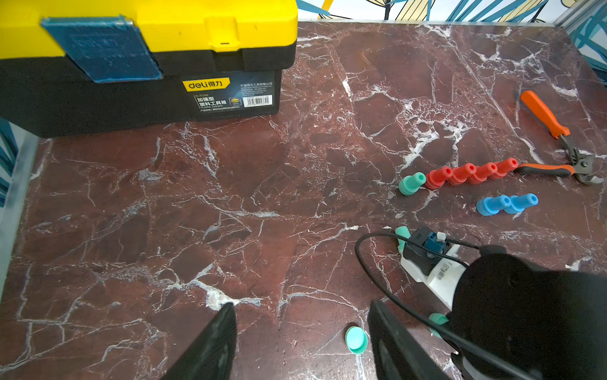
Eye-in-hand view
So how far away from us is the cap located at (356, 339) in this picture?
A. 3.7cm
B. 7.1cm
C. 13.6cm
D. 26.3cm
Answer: D
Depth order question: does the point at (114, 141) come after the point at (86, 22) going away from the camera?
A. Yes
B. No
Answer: A
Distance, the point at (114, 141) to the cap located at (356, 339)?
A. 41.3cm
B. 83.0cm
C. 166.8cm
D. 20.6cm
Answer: A
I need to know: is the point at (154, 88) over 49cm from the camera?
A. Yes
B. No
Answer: B
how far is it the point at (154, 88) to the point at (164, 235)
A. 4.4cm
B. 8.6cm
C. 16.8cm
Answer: C
